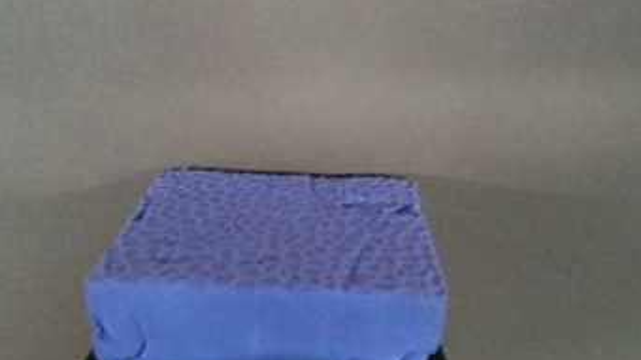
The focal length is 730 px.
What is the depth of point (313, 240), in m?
0.141
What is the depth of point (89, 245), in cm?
18.0
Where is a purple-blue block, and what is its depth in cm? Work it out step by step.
Position in the image: (266, 308)
Edge pixels: (97, 352), (434, 350)
Apparent size = sqrt((434 - 97)^2 + (352 - 350)^2) = 337 px
Real size: about 5.8 cm
Distance from the camera = focal length * real size / apparent size = 730 * 5.8 / 337 = 12.6 cm
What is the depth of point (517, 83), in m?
0.173
